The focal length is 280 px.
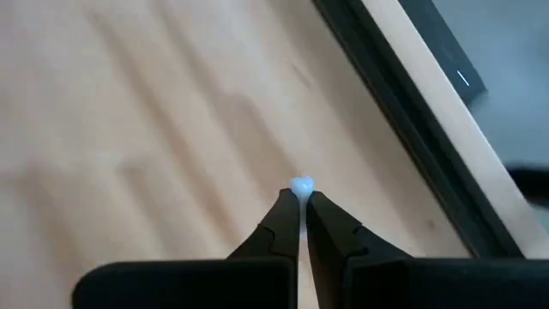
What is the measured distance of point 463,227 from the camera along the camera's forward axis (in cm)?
16.4

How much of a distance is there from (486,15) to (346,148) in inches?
35.89

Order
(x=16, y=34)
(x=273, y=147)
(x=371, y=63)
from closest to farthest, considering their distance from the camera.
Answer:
(x=371, y=63) < (x=273, y=147) < (x=16, y=34)

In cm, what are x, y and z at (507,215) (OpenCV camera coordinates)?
(13.0, 3.5, 15.7)

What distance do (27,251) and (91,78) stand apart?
0.493 ft

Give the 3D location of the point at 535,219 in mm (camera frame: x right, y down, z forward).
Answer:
(148, 38, 158)

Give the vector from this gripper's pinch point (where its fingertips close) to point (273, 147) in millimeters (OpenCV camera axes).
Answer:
(-15, -23, 81)

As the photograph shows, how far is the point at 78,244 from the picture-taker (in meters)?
0.215

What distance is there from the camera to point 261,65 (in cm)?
18.9

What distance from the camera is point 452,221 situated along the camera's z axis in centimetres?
17.1

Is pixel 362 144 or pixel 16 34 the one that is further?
pixel 16 34

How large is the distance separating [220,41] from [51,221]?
194 millimetres

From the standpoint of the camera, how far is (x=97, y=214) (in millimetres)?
212

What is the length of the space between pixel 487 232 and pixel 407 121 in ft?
0.260

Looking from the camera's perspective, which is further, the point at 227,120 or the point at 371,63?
the point at 227,120

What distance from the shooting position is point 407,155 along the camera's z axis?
0.580 feet

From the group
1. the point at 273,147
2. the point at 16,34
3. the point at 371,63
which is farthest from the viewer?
the point at 16,34

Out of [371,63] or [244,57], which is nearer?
[371,63]

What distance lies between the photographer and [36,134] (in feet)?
0.709

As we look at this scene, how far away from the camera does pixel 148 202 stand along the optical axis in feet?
0.674

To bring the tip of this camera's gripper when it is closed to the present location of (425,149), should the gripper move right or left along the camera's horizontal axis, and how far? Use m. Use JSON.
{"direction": "right", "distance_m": 0.077}

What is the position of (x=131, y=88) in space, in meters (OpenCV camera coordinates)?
(-0.109, -0.048, 0.203)

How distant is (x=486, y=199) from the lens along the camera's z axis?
6.22 inches

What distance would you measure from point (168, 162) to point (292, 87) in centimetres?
10.4

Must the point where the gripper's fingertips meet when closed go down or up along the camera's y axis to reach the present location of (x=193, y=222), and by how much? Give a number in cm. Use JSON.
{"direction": "down", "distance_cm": 3.1}

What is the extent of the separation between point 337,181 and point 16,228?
25.8cm

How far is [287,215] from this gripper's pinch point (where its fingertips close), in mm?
31
